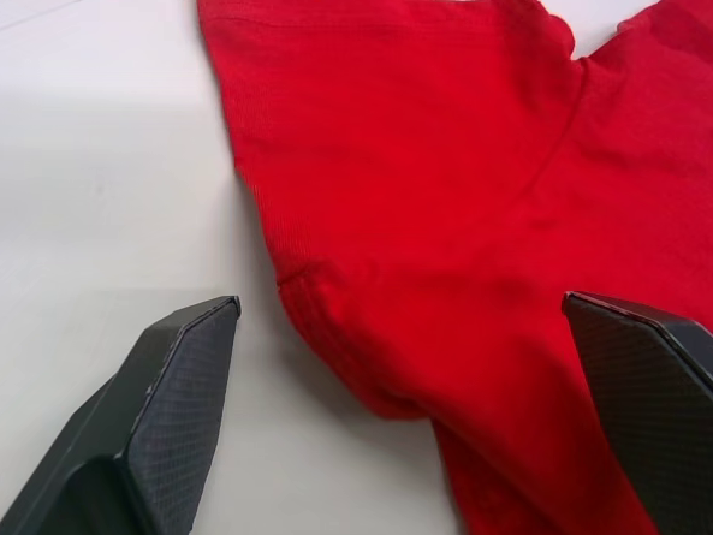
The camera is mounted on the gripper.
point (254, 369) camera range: 9.8 cm
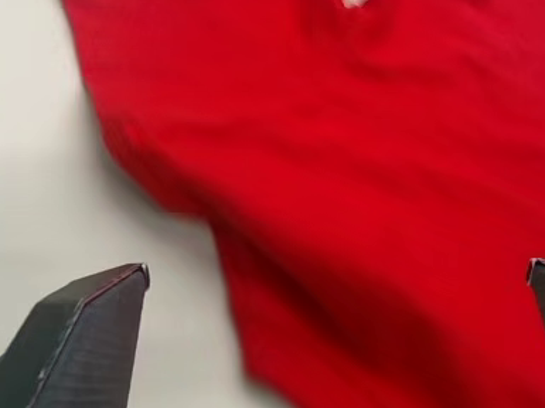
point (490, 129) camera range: 23.3 cm
